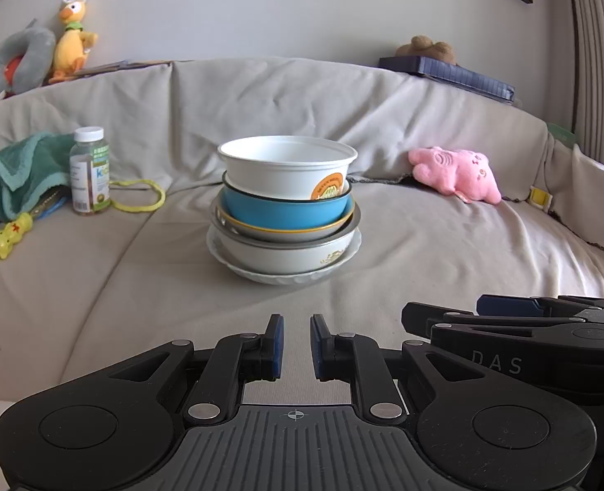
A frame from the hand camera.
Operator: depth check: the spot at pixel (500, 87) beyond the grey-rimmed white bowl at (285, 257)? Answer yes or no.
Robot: Yes
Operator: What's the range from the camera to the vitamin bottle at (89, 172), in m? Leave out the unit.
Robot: 0.448
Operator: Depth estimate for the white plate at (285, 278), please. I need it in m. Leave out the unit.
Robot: 0.312
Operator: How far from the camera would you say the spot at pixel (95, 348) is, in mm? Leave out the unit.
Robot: 249
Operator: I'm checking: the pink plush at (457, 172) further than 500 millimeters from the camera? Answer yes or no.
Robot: Yes
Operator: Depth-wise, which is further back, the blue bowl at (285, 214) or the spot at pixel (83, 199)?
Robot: spot at pixel (83, 199)
